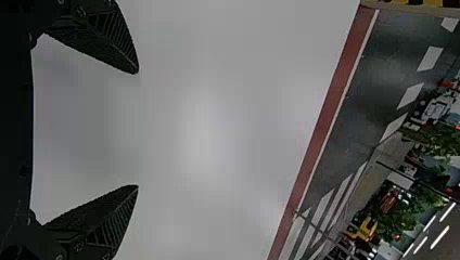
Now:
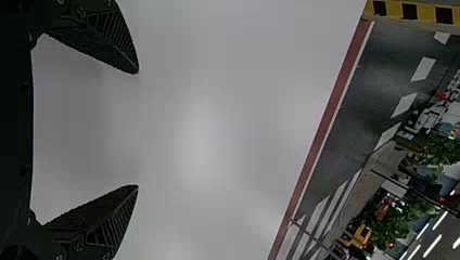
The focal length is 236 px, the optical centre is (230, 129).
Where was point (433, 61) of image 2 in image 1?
[440, 50]
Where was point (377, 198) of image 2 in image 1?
[382, 191]
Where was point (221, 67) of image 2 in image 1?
[218, 44]
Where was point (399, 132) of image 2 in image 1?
[405, 123]
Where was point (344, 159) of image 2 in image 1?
[349, 152]
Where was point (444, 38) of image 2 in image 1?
[451, 25]
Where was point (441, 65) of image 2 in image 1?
[448, 54]
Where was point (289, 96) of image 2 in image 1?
[289, 78]
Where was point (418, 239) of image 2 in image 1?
[425, 231]
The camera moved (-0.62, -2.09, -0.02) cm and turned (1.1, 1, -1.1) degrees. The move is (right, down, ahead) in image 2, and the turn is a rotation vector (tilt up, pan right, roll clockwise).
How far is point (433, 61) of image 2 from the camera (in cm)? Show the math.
Match in image 1: (440, 50)
Lens distortion: small
With the camera's turn undone = (440, 50) rotated by (-1.1, -1, 1.1) degrees = (433, 60)
Parallax in y = 60 - 61 = -1 px, too small to triangulate
Estimated depth: about 622.5 cm
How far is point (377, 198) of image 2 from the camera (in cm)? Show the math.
Match in image 1: (382, 191)
Lens distortion: small
With the camera's turn undone = (382, 191) rotated by (-1.1, -1, 1.1) degrees = (376, 198)
Parallax in x = 376 - 377 = -1 px, too small to triangulate
Estimated depth: about 1022.6 cm
